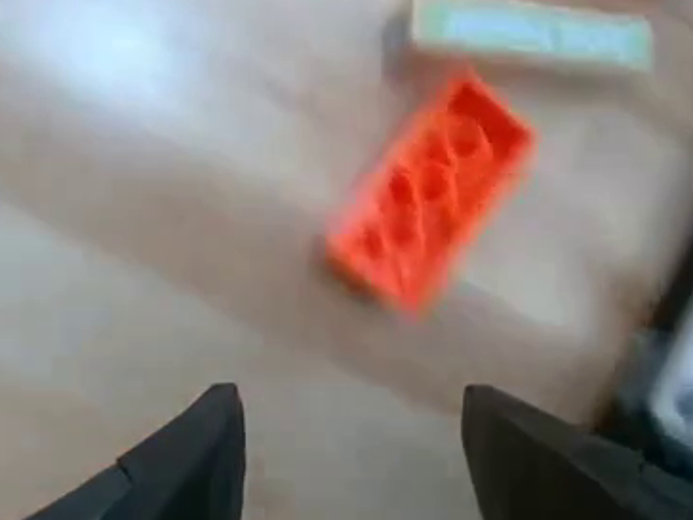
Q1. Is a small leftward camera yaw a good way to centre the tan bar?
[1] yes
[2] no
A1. 2

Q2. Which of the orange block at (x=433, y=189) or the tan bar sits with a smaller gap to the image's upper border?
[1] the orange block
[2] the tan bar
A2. 2

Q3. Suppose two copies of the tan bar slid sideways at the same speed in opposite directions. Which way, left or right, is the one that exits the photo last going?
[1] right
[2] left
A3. 2

